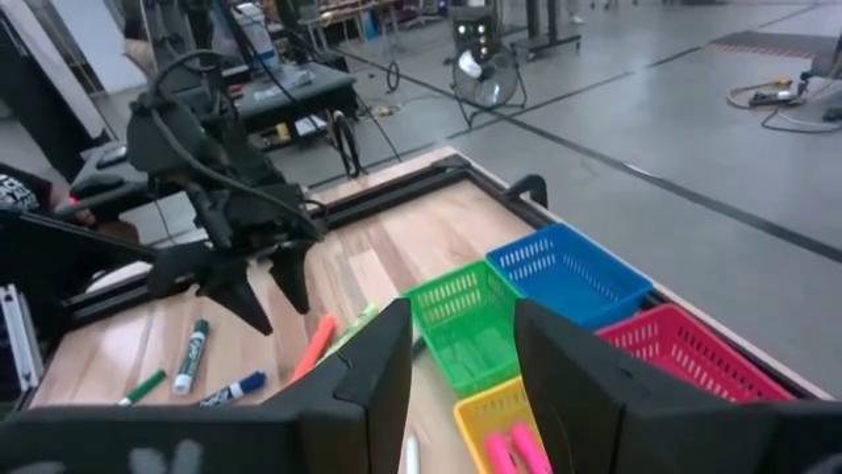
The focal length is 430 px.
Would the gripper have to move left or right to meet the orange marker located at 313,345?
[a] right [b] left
[b]

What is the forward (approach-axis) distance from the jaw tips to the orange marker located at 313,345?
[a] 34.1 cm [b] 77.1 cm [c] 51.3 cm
[a]

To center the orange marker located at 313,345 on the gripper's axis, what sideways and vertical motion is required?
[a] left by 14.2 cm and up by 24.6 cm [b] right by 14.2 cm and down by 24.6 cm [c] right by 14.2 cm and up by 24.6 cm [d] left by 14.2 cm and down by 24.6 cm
[d]

